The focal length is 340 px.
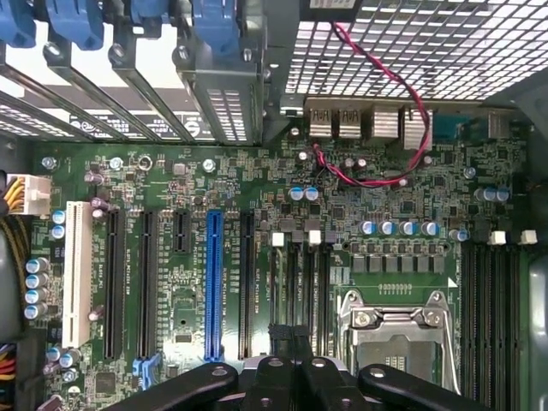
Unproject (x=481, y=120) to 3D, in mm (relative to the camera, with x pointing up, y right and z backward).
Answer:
(55, 128, -205)

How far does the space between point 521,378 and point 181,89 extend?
0.269 m

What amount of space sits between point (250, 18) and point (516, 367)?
0.855 feet

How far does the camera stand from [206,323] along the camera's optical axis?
0.207 metres

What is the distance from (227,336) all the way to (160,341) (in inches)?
1.66

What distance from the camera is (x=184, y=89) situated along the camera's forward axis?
0.127 metres

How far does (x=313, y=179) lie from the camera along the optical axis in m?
0.219

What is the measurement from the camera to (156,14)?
102mm

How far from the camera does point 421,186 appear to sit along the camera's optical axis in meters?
0.222

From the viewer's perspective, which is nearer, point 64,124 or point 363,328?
point 64,124

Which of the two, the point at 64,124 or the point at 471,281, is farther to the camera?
the point at 471,281

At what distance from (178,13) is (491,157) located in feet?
0.710

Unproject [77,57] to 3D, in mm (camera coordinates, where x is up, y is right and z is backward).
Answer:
(49, -63, -108)

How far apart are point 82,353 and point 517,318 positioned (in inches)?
11.11

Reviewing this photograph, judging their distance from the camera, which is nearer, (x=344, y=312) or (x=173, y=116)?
(x=173, y=116)

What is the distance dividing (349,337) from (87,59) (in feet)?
0.656

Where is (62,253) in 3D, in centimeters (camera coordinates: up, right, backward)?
(-2.7, -13.0, -20.6)

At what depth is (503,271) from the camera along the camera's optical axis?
219 millimetres

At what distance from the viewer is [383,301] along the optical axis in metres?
0.218

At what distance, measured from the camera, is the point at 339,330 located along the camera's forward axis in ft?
0.699

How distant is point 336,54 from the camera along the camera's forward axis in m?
0.136
